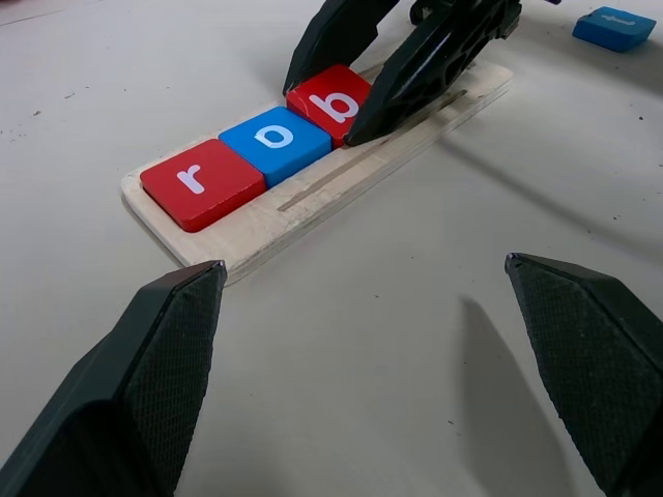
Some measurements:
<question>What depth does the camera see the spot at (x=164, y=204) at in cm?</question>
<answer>It's about 13.0 cm away.</answer>
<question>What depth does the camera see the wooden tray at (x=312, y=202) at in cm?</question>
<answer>It's about 14.1 cm away.</answer>
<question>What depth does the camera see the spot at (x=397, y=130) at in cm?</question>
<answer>It's about 16.4 cm away.</answer>
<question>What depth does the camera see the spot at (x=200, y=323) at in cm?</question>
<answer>It's about 8.6 cm away.</answer>
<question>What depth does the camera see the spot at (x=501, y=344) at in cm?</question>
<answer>It's about 10.9 cm away.</answer>
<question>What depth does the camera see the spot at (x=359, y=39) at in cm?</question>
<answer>It's about 17.6 cm away.</answer>
